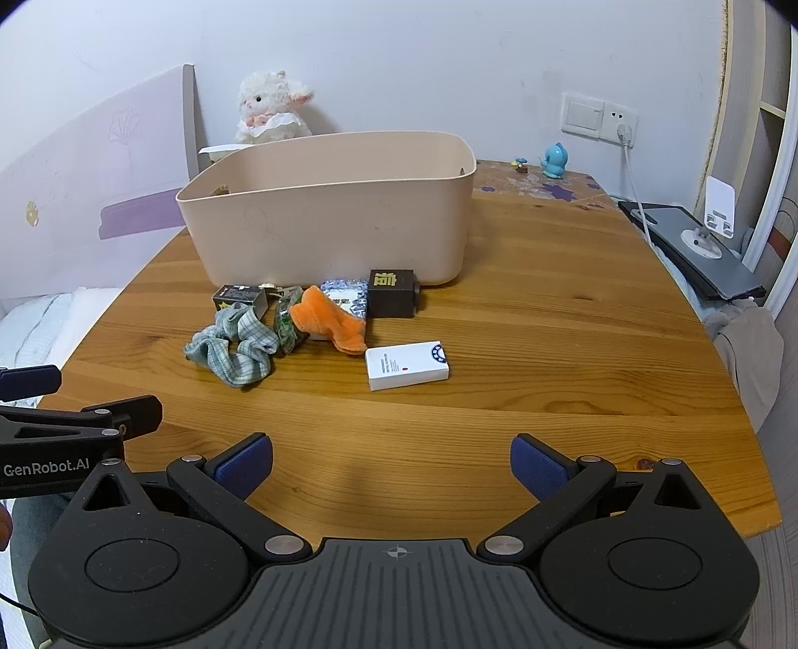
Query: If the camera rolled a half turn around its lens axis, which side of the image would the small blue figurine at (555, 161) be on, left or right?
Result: Left.
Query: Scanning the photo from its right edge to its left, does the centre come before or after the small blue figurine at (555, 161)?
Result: After.
